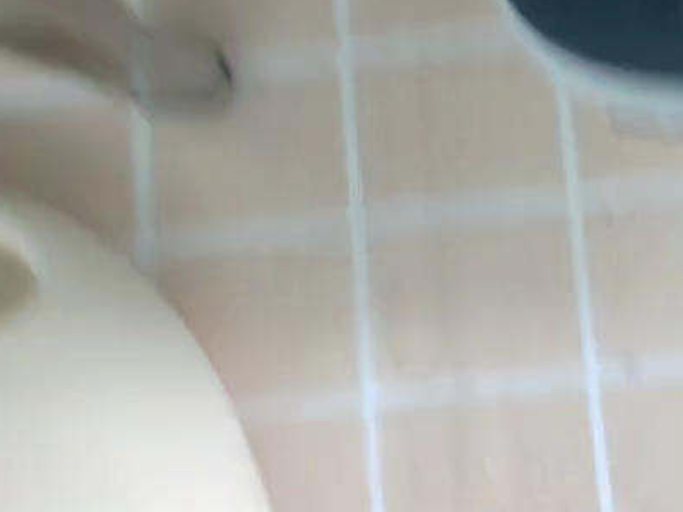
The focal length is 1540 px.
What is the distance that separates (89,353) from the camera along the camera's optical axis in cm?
30.6

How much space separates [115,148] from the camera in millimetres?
343

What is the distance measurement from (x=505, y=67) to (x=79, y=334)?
0.340 feet

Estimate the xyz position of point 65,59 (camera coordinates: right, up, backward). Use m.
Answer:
(-0.050, 0.036, -0.285)

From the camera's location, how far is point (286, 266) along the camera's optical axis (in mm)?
333

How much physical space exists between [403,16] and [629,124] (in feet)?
0.180

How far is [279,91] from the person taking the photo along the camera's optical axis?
1.106 ft

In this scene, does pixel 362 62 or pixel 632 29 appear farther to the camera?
pixel 362 62

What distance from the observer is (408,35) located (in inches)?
13.11

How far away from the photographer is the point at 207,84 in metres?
0.336

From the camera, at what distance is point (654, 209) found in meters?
0.317

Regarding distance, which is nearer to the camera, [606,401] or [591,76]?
[591,76]

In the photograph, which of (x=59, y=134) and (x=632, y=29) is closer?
(x=632, y=29)

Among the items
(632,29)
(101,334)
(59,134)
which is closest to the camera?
(632,29)

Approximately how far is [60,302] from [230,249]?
1.61 inches

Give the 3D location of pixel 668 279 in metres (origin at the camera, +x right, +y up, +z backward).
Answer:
(0.067, -0.005, -0.315)

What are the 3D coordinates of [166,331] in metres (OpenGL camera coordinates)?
(-0.036, -0.015, -0.325)

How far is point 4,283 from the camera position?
318mm

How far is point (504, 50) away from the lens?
12.91 inches

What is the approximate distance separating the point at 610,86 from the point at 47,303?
0.135m

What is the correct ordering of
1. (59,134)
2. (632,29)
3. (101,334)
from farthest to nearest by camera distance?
(59,134)
(101,334)
(632,29)

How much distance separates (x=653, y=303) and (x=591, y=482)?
0.038m
